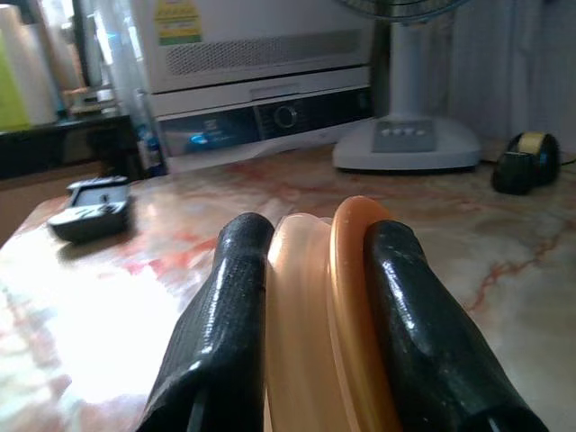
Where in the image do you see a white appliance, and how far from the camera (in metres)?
[262,45], 0.765 metres

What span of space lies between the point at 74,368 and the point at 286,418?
0.251 metres

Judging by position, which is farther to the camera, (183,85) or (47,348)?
(183,85)

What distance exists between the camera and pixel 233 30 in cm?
72.8

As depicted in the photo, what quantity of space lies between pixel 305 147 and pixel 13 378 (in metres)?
0.685

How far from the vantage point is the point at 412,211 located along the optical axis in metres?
0.442

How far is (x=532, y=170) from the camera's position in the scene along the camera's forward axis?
1.475 feet

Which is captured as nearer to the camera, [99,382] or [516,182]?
[99,382]

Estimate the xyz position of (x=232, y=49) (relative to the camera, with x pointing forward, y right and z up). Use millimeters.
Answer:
(744, -120, 343)

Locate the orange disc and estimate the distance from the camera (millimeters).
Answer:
(347, 297), 76 millimeters

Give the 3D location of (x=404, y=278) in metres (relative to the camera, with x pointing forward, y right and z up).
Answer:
(0.070, 0.022, -0.012)

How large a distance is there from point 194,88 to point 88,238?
425 millimetres

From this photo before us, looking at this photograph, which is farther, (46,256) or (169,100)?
(169,100)

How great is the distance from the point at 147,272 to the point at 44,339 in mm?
106

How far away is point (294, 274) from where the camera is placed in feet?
0.281

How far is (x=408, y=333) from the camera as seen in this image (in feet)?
0.200

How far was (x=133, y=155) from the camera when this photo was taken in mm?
880

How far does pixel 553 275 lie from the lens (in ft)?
0.977

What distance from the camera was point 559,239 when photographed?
0.348m
